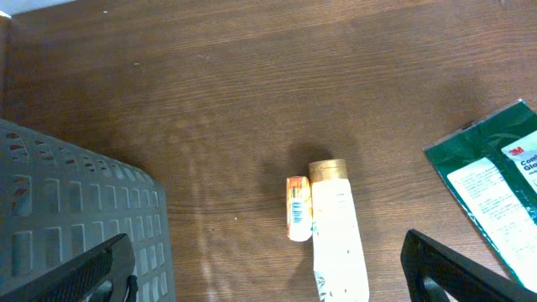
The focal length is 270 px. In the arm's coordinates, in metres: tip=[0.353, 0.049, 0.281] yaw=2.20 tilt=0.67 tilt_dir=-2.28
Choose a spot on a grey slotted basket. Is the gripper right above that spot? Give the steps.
Grey slotted basket: at (80, 198)
Where the gripper would land: (302, 217)
Gap right in the picture ≈ -0.177 m
Gap up in the picture ≈ 0.018 m
Picture right, in the arm's axes = (cos(yaw), sin(yaw)) = (cos(2.20), sin(2.20)) = (-0.589, 0.808)
Picture up, in the arm's axes = (-sin(yaw), cos(yaw)) = (-0.808, -0.589)
Move = gap right × picture right + gap up × picture up = -0.177 × (-0.589, 0.808) + 0.018 × (-0.808, -0.589) = (0.090, -0.154) m
New position = tip + move = (0.353, 0.049) + (0.090, -0.154) = (0.443, -0.105) m
Length of the move = √(0.090² + (-0.154)²) = 0.178 m
Lined up (within 0.02 m)? 0.178 ≥ 0.02, so no
